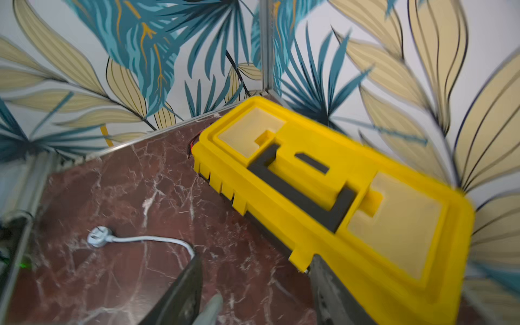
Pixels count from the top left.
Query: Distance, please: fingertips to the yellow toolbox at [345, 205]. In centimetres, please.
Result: The fingertips are 16.4 cm from the yellow toolbox.
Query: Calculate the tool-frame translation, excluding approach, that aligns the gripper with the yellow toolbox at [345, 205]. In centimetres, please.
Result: Go 10.7 cm right and 5.6 cm down.
